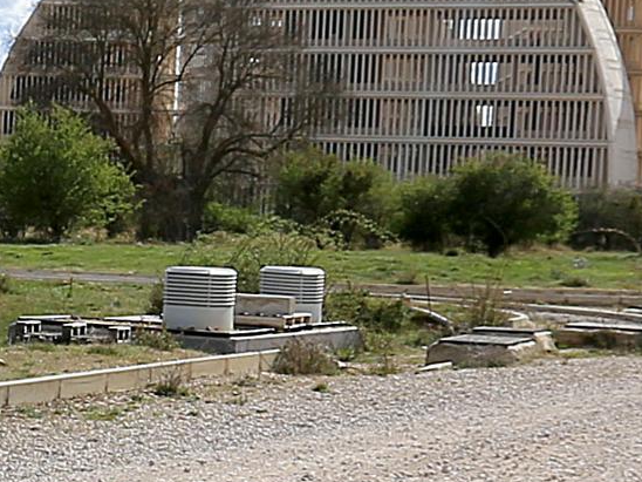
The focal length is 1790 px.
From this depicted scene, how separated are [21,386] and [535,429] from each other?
170 inches

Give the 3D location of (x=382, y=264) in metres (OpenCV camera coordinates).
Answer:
(1.45, 0.55, 42.91)

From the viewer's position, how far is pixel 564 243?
2486 inches

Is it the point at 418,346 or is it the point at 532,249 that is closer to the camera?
the point at 418,346

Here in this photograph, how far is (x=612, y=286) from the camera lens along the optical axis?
38.5 meters

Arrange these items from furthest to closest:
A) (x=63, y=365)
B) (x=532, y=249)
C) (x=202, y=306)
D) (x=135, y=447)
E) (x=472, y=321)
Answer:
(x=532, y=249) > (x=472, y=321) > (x=202, y=306) > (x=63, y=365) > (x=135, y=447)

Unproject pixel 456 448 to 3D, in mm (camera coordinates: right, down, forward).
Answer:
(1025, 1580, 13860)

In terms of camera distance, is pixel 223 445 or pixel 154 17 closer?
pixel 223 445

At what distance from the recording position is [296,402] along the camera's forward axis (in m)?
16.6

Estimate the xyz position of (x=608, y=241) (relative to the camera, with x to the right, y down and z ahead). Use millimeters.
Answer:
(10317, -14, 65718)

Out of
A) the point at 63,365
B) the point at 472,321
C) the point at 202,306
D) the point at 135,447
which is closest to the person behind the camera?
the point at 135,447

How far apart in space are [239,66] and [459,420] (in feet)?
168

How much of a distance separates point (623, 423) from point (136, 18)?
2037 inches

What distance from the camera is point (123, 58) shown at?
66761 millimetres

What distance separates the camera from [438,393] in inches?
704

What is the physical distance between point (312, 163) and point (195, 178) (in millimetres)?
6372

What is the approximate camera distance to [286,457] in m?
13.0

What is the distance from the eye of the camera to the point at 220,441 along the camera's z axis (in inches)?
543

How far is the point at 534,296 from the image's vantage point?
3487cm

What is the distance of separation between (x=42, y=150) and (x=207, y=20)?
1643 cm

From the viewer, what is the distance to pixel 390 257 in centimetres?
4761

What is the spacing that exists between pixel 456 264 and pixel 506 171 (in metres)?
11.5

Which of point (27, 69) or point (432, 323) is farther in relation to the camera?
point (27, 69)
